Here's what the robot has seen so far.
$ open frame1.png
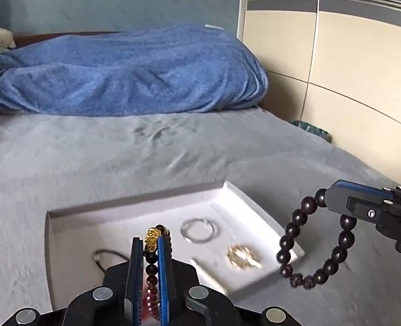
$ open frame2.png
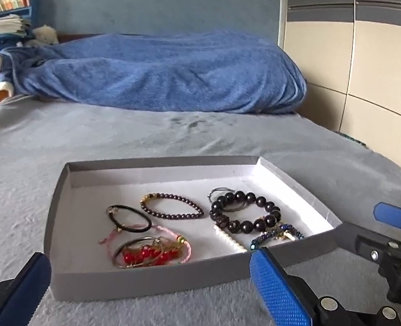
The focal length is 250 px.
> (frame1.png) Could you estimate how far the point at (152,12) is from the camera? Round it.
Somewhere near 1.6 meters.
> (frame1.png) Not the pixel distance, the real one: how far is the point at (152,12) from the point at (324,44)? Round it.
They're about 1.2 meters apart.
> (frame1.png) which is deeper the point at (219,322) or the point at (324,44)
The point at (324,44) is the farther one.
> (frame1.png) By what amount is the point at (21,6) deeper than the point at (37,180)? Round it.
Something like 0.7 meters.
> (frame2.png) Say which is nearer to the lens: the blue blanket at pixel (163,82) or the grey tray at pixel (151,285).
The grey tray is in front.
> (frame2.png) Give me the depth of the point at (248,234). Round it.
Roughly 0.3 meters from the viewpoint.
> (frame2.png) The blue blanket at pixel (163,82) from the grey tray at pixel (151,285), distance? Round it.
Close to 0.9 meters.
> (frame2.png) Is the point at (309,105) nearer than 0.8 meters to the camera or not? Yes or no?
No.
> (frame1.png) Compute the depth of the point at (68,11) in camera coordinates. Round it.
It's 1.3 meters away.
